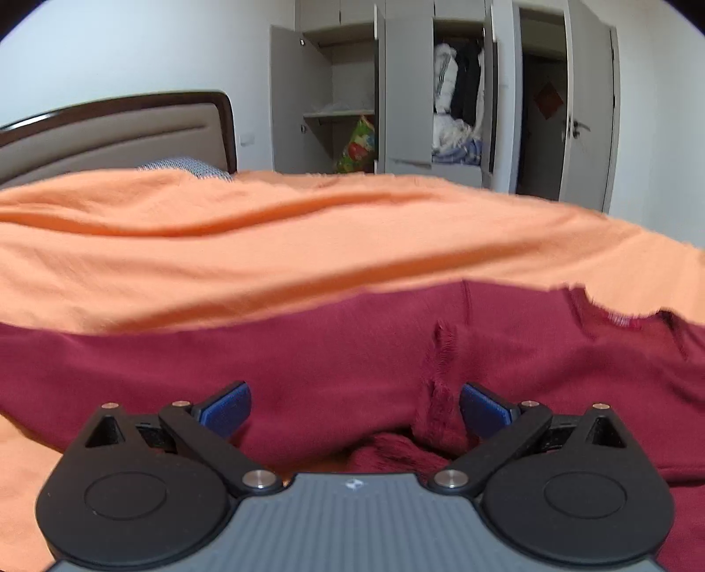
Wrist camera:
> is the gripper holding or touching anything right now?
it doesn't look like it's gripping anything, since the jaws are open with the maroon fabric just in front of them.
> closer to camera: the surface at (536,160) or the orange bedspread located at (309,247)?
the orange bedspread located at (309,247)
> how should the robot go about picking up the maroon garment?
pinch a raised fold or edge of the fabric and lift it slowly so it doesn't snag or drag the sheet along.
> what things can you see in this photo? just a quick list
bed, headboard, orange sheet, maroon garment, wardrobe, clothes, door, gripper
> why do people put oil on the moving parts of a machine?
oil cuts down friction, so the parts move smoothly and wear out more slowly.
